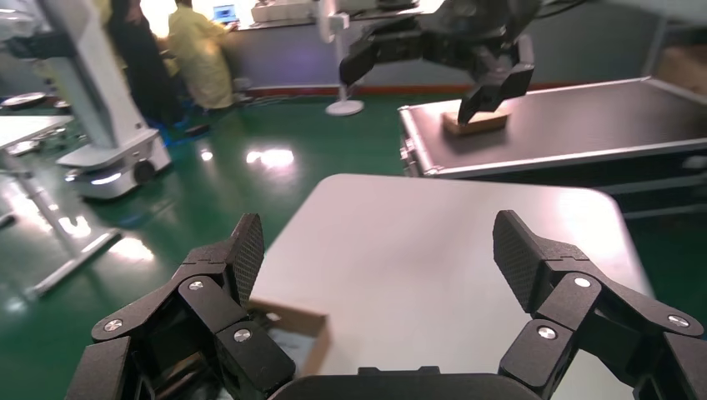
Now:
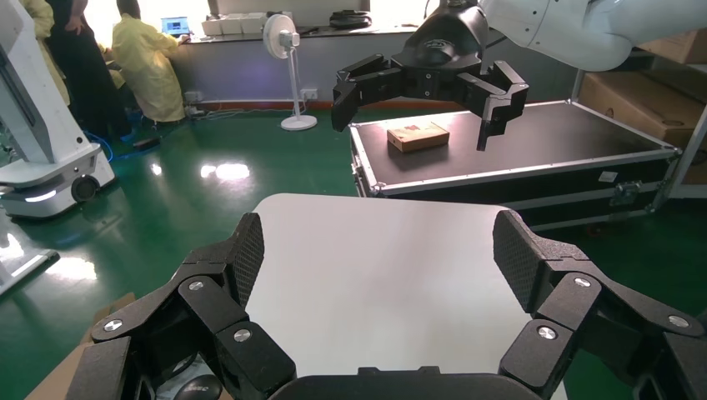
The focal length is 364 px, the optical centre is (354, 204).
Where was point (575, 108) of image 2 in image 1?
[651, 87]
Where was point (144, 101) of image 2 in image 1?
[195, 88]
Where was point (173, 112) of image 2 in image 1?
[223, 99]
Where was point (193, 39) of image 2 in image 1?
[241, 26]
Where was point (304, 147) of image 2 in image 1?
[350, 132]
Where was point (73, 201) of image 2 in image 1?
[134, 184]
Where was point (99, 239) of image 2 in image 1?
[156, 221]
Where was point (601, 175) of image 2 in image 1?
[686, 160]
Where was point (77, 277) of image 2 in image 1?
[138, 255]
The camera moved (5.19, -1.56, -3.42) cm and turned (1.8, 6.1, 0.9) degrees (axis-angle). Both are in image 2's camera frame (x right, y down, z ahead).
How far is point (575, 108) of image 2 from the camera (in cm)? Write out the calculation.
Match in image 1: (651, 87)
Lens distortion: small
Without the rotation = (651, 87) rotated by (-1.8, -6.1, -0.9) degrees = (588, 104)
Shift in x = 588 - 575 = 13 px
Pixels from centre = 588 - 354 = 234 px
Depth = (focal length * move right - pixels from centre * move ahead) / shift = (364 * 5.19 - 234 * (-3.42)) / 13 = (1889.16 - (-800.28)) / 13 = 2689.44 / 13 = 206.9 cm
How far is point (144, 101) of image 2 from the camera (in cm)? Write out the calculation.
Match in image 1: (195, 88)
Lens distortion: small
Without the rotation = (195, 88) rotated by (-1.8, -6.1, -0.9) degrees = (146, 97)
Shift in y = 97 - 101 = -4 px, too small to triangulate
Depth: about 348.7 cm
